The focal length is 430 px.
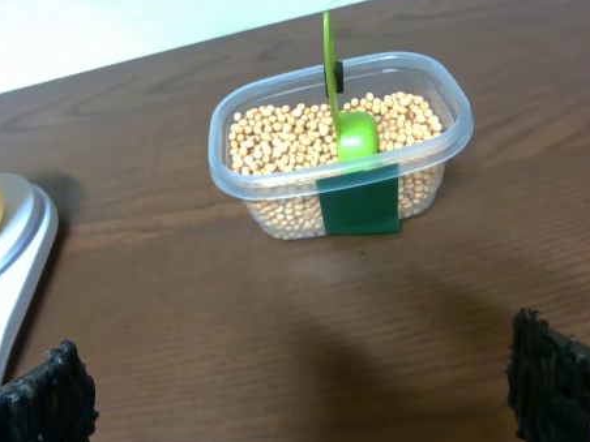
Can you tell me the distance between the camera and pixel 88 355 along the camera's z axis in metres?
0.267

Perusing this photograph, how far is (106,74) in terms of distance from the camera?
1.816 ft

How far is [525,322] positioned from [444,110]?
0.207m

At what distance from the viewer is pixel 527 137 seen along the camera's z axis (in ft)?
1.069

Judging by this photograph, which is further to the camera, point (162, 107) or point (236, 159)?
point (162, 107)

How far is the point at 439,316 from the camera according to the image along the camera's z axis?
0.241 m

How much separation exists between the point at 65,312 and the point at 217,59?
35.3 centimetres

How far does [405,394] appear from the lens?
0.216 m

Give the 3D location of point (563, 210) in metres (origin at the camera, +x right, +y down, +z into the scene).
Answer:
(0.172, -0.007, 0.274)

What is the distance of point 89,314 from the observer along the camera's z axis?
289 millimetres

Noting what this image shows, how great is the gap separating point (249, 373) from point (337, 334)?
0.179 feet

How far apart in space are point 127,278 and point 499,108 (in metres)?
0.326

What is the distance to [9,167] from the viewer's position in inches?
17.39

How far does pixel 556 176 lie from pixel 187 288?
0.265 meters

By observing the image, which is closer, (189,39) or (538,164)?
(538,164)

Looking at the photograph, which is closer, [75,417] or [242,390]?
[75,417]

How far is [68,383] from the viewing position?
86mm

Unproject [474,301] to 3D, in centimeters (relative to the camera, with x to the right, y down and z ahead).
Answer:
(10.2, 4.6, 24.4)

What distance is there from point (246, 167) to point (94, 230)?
0.162 m

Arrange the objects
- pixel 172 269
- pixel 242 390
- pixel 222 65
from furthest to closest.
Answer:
1. pixel 222 65
2. pixel 172 269
3. pixel 242 390

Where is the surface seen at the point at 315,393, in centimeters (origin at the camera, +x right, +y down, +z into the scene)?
(1.1, 9.2, 22.5)

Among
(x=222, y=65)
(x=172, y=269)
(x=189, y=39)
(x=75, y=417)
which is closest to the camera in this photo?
(x=75, y=417)

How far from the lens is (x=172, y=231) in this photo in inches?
12.93
